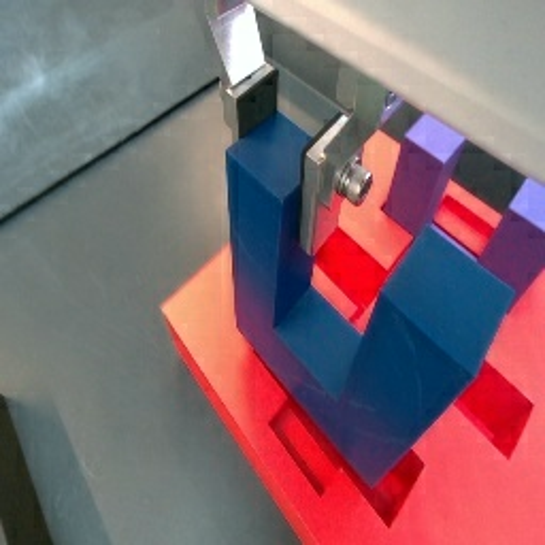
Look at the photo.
whats closer to the camera pixel 422,79 or pixel 158,94
Answer: pixel 422,79
whats closer to the camera pixel 482,288 or pixel 182,416
Answer: pixel 482,288
whats closer to the camera pixel 177,273 or pixel 454,343
Answer: pixel 454,343
